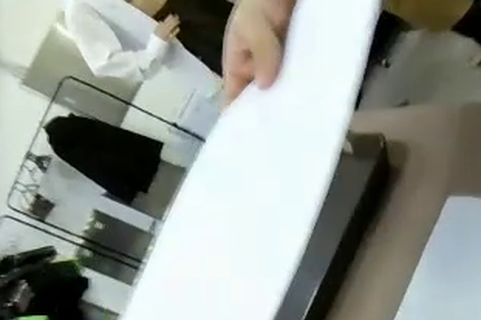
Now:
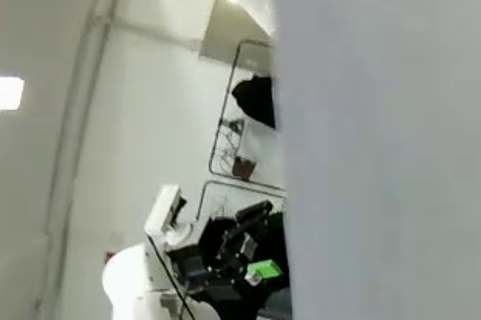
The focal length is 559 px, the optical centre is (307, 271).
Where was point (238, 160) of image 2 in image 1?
[38, 198]
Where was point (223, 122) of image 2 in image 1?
[30, 156]
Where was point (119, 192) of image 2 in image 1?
out of view
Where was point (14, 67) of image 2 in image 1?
out of view
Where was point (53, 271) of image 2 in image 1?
out of view
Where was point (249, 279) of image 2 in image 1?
out of view
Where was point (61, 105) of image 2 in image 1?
out of view
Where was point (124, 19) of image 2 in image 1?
out of view
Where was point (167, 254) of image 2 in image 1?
out of view
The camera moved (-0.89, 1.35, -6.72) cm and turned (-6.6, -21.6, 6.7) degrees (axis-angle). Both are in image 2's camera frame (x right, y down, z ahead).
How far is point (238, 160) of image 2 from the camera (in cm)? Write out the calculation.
Match in image 1: (38, 198)
Lens distortion: too large to triangulate
Depth by eye ≈ 436.0 cm
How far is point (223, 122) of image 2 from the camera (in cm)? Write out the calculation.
Match in image 1: (30, 156)
Lens distortion: too large to triangulate
Depth by eye ≈ 429.6 cm
